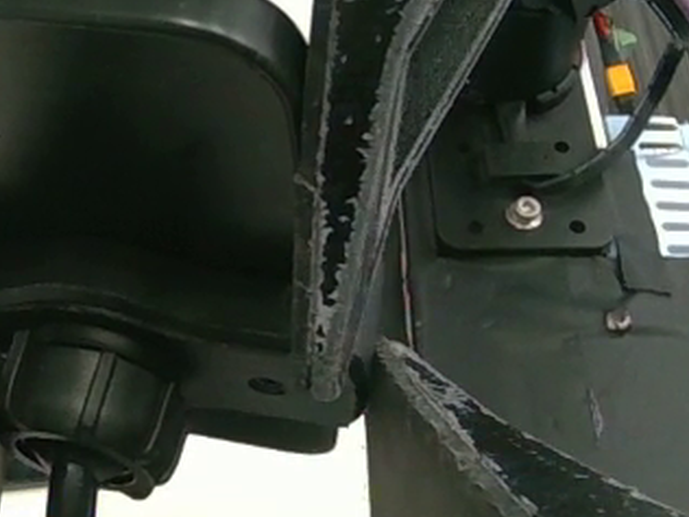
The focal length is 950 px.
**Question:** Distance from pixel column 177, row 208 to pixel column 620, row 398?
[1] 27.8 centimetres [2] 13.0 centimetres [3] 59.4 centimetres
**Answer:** 1

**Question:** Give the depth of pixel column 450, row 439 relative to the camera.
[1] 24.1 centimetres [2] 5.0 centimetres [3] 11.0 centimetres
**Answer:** 3

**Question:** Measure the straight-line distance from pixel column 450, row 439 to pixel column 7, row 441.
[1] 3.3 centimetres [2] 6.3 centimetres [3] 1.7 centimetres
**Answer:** 2

